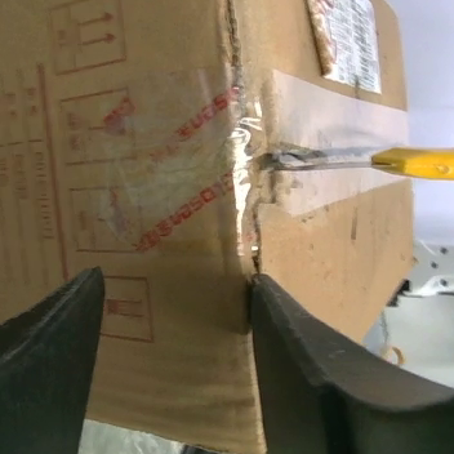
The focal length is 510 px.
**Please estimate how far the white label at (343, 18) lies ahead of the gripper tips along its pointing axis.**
Approximately 13.8 centimeters.

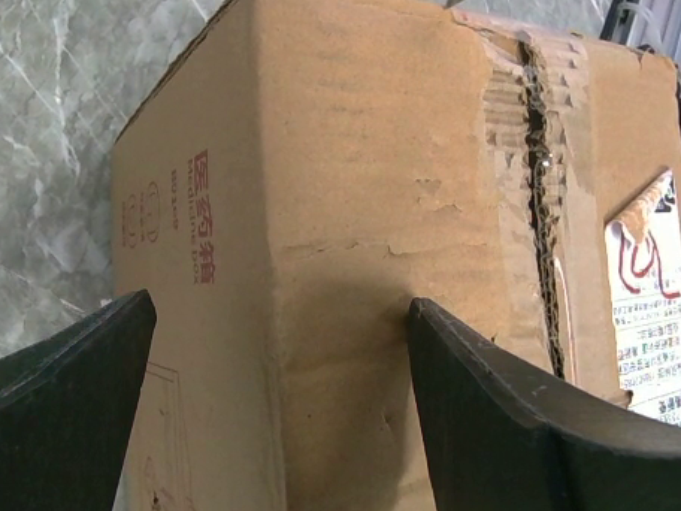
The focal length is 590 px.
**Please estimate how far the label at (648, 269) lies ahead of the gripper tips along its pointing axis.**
Approximately 4.2 centimeters.

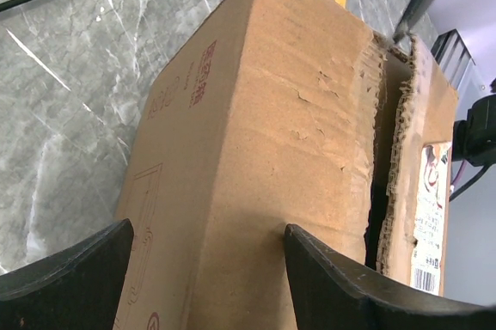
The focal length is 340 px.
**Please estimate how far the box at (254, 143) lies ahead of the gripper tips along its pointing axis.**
Approximately 3.0 centimeters.

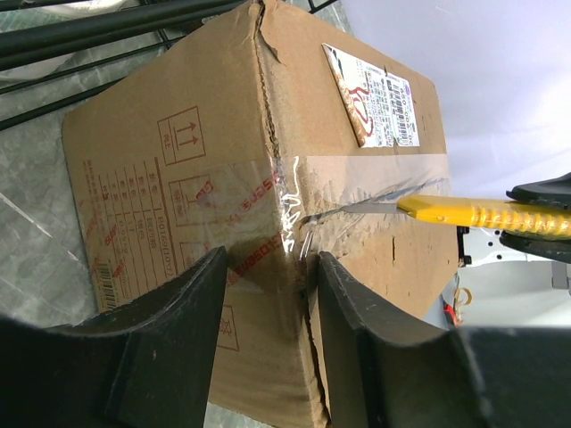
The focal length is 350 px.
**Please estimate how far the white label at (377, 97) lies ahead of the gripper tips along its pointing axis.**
Approximately 11.0 centimeters.

